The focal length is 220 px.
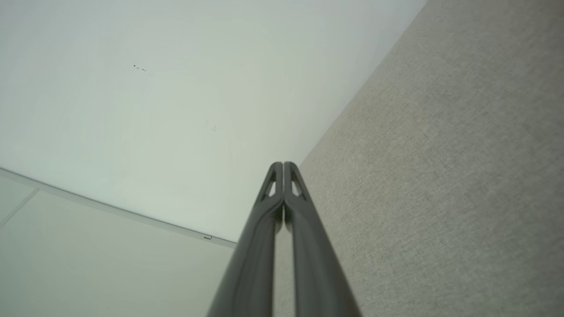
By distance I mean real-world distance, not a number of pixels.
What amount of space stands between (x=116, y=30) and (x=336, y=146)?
1.734 feet

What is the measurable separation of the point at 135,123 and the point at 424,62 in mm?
685

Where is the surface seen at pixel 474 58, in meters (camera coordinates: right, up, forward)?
(0.179, 0.091, 0.190)

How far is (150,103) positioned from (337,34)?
0.500 m

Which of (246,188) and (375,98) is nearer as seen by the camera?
(375,98)

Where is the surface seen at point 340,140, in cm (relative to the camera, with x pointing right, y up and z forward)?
(10.1, 2.7, 36.6)

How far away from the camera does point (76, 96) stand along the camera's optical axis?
0.560 meters

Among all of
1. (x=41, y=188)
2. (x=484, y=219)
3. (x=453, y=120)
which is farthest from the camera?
(x=41, y=188)

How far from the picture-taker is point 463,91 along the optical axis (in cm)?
18.9

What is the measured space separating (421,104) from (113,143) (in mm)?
794

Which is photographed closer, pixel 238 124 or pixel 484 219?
pixel 484 219

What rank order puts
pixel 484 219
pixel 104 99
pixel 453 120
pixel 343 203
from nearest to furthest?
pixel 484 219 < pixel 453 120 < pixel 343 203 < pixel 104 99

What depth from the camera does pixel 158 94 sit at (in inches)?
21.61

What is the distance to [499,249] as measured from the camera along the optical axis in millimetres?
128

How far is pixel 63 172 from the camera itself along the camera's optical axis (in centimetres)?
72.9

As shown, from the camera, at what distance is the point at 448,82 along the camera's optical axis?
0.679 feet

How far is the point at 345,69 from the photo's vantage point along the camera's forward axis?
0.555 meters

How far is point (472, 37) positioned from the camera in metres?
0.202

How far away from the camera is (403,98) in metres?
0.259

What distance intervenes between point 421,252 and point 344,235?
0.311 ft

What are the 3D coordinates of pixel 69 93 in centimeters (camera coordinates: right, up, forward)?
(-56.4, 17.0, 55.2)

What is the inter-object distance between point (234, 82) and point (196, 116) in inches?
5.96

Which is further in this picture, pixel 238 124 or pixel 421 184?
pixel 238 124
